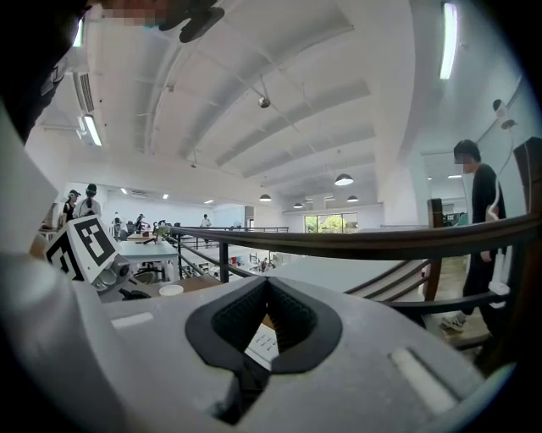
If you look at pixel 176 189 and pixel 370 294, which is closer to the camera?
pixel 370 294

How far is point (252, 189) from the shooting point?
19.892 ft

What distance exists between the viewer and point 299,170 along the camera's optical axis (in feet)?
17.519

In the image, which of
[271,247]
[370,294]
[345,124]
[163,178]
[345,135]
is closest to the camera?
[271,247]

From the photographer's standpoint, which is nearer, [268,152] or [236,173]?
[268,152]

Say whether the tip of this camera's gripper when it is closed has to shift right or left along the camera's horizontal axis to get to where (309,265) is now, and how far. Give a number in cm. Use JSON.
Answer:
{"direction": "right", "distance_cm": 66.0}

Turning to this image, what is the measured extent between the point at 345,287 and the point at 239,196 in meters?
5.182

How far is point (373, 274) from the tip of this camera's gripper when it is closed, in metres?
1.990

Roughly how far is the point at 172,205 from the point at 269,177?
15.506 ft

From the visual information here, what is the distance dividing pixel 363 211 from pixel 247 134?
5720mm

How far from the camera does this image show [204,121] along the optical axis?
9.022 feet

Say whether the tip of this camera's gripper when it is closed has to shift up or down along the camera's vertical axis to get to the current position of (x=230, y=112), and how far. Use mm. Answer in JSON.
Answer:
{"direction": "up", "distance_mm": 2358}

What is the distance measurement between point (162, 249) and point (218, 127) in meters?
3.123

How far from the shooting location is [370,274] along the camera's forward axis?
4.385 ft

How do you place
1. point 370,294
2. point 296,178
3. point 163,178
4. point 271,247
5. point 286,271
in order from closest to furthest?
point 271,247 → point 370,294 → point 286,271 → point 163,178 → point 296,178

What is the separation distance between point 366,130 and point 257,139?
3408 millimetres

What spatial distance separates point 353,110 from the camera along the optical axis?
231.0 centimetres

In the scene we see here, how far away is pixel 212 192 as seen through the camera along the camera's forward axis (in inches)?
201.27

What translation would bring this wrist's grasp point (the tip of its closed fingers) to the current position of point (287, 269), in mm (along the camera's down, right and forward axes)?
(917, 332, 1981)

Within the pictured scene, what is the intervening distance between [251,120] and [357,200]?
17.641 ft

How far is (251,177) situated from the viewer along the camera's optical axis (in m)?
5.755

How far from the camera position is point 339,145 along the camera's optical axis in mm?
3511

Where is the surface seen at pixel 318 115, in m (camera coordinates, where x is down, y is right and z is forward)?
(-2.503, 1.257, 2.664)

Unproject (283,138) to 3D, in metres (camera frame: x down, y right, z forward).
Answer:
(-2.371, 0.459, 3.667)

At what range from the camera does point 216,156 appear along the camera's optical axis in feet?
15.209

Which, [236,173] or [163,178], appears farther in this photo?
[236,173]

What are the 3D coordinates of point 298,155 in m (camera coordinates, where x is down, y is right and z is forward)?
(-2.133, 1.089, 4.363)
